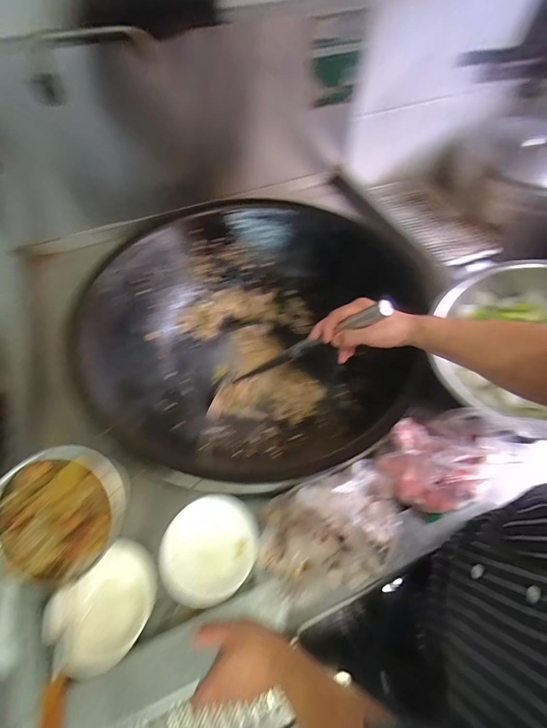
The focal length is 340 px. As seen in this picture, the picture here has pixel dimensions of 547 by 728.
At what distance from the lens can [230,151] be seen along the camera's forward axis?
42.57 inches

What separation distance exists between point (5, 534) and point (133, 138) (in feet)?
3.763

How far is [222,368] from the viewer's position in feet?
3.232

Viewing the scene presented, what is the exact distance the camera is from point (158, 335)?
3.158ft

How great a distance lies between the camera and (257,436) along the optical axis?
0.816 meters

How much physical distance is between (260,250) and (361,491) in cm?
79.4

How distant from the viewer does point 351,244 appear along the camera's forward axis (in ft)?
3.290

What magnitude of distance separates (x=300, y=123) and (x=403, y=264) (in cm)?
82.2

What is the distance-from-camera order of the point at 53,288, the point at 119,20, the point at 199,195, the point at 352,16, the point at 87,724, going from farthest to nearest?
the point at 199,195 > the point at 53,288 > the point at 352,16 > the point at 119,20 > the point at 87,724

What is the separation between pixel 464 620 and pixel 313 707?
0.200 metres

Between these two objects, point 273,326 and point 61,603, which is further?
point 273,326

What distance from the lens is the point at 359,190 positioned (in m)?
1.215

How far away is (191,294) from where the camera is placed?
1.063 m

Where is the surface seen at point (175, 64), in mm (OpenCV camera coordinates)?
(-254, -777, 870)

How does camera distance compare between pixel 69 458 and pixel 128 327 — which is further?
pixel 128 327

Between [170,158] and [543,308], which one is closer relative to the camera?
[543,308]

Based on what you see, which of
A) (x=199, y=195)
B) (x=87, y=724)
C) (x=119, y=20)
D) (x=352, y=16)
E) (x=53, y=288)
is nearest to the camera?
(x=87, y=724)

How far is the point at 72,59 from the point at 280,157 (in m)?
0.628

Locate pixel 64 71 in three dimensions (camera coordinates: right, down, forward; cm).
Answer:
(-59.3, -83.1, 95.6)

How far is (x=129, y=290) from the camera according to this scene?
0.921 metres

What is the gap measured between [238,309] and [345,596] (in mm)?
818

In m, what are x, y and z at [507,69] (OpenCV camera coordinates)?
(0.705, -0.890, 1.015)

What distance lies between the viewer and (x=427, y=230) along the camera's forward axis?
1278 millimetres
